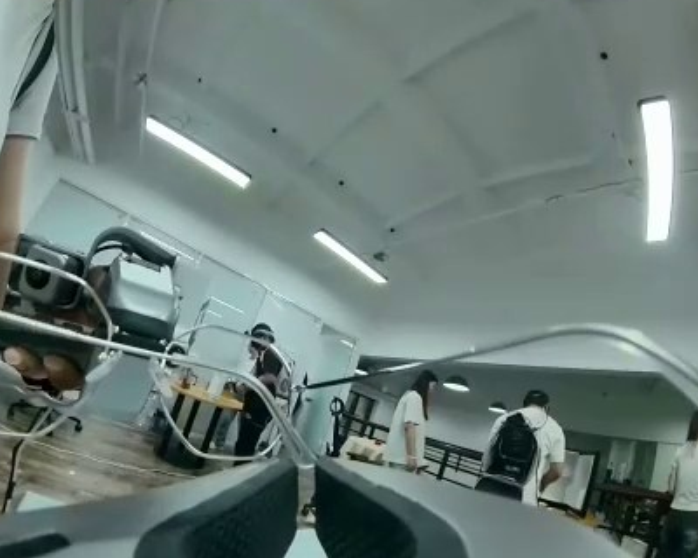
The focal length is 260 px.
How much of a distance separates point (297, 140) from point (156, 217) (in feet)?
7.75

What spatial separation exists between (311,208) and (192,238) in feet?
6.31

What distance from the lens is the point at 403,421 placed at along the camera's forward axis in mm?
2308

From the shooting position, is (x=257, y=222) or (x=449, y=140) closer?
(x=449, y=140)

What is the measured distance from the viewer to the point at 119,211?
119.93 inches

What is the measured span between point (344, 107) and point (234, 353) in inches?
138.15

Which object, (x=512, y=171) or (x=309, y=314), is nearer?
(x=512, y=171)

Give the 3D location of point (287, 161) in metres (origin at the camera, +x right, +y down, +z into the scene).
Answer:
(-0.811, -1.662, 3.560)

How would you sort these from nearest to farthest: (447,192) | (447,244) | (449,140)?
(449,140) < (447,192) < (447,244)

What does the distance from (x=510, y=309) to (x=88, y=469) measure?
481.0cm

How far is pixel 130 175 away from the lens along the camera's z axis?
3.20 meters

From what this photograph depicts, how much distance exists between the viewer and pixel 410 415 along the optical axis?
2.28m

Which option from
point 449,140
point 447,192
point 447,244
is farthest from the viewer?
point 447,244

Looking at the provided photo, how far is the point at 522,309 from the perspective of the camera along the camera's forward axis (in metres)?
3.25

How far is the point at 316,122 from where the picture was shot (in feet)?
9.91

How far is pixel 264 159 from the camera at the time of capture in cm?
358.0

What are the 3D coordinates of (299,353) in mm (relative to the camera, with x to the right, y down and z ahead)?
(-844, 1267, 4335)

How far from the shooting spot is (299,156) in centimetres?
345.0

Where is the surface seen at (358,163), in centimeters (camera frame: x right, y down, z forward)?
(14.6, -148.9, 338.1)

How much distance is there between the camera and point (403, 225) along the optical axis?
4.00 meters

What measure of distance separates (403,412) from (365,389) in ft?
10.33

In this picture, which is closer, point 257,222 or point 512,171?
point 512,171

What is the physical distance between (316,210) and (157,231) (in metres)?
2.47
